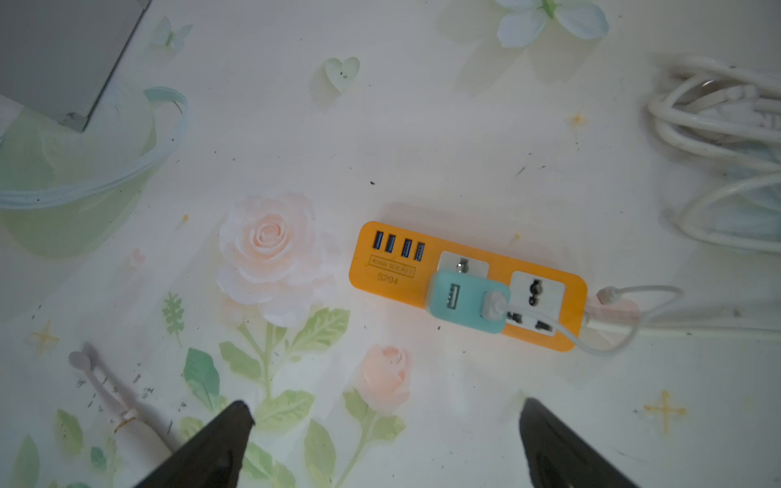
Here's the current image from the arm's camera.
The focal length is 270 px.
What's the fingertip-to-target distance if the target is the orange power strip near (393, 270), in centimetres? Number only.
11.2
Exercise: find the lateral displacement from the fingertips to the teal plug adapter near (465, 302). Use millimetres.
right 43
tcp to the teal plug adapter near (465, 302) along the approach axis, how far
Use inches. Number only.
2.3
